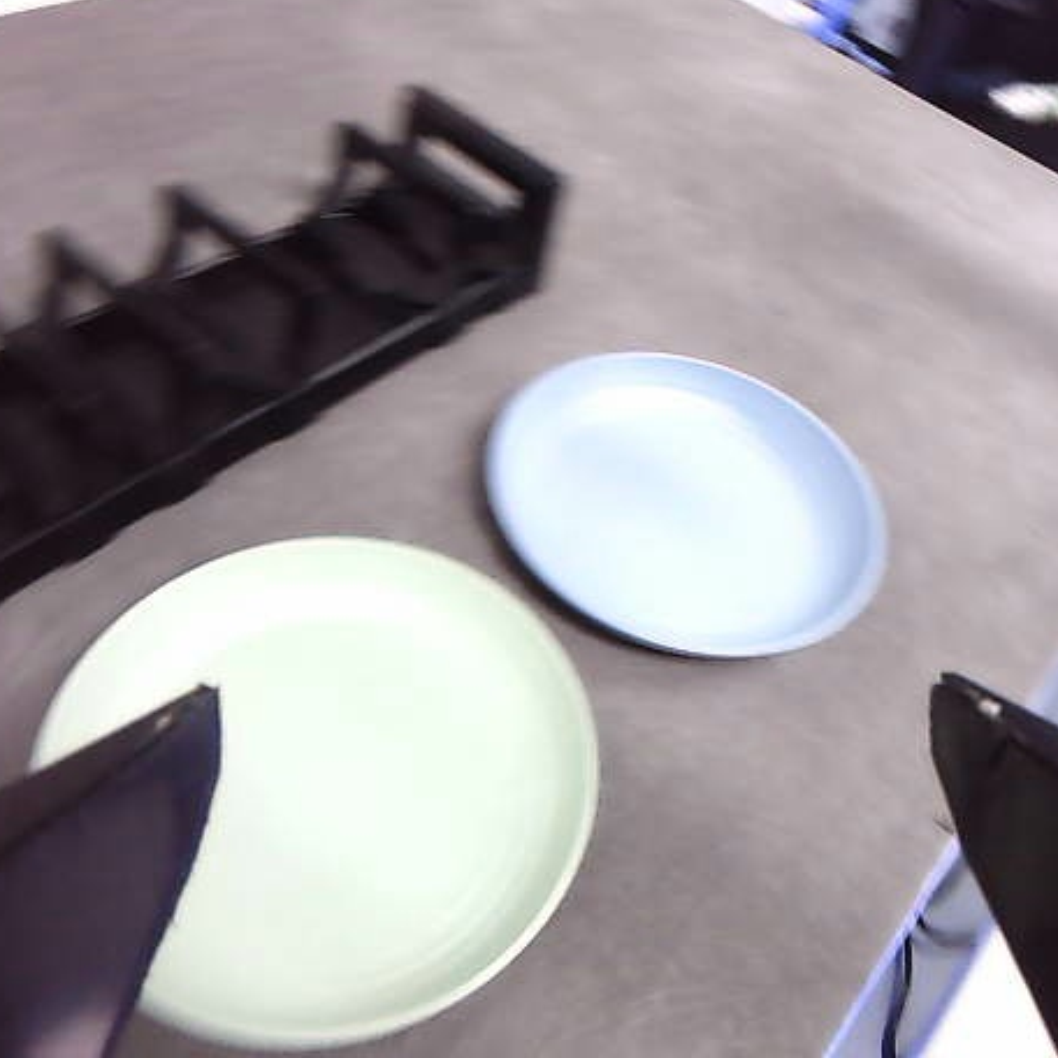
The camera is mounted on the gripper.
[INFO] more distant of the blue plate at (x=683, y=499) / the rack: The blue plate.
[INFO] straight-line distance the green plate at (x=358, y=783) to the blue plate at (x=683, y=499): 22.7cm.
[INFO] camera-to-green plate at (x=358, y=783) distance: 40.9cm.
